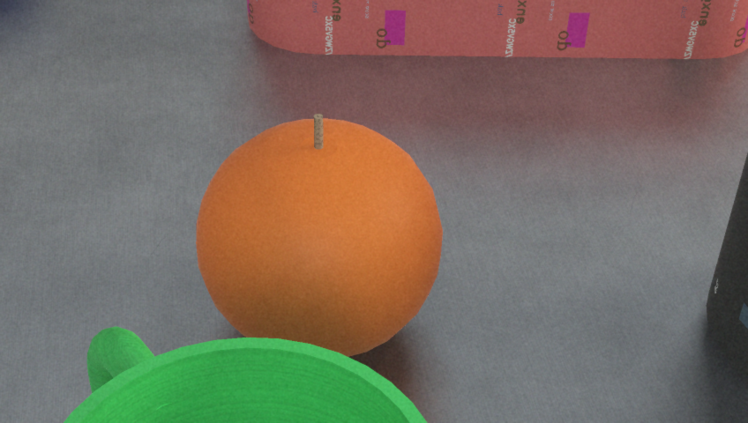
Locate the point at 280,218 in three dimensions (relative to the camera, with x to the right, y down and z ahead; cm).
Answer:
(-2.5, 0.2, 30.4)

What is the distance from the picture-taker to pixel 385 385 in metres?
0.23

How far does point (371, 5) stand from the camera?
46.7 cm

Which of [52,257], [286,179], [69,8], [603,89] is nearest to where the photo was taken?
[286,179]

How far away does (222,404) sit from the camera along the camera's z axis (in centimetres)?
24.7

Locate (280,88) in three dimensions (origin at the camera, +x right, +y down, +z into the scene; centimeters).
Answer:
(-3.7, -4.9, 46.1)

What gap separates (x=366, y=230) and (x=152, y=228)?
0.11 meters

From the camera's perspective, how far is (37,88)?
45.7 centimetres

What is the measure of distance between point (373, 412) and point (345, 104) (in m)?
0.23

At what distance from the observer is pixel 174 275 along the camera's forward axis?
0.37 m

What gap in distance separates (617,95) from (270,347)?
0.27 meters

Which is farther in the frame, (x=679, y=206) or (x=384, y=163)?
(x=679, y=206)

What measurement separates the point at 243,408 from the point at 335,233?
68 mm

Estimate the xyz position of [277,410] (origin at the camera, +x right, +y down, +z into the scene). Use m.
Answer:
(-0.021, 0.043, 0.249)

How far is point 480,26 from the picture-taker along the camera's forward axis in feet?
1.56

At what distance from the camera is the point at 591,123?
446mm

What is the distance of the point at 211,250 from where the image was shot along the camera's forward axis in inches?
12.49

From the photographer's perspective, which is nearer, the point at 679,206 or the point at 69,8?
the point at 679,206

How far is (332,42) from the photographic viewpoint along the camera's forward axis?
18.82 inches

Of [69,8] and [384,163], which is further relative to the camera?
[69,8]

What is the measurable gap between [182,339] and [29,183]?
9.9 cm

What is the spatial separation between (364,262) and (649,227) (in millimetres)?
134

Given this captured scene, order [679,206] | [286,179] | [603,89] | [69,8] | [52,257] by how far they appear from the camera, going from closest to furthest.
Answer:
[286,179] → [52,257] → [679,206] → [603,89] → [69,8]
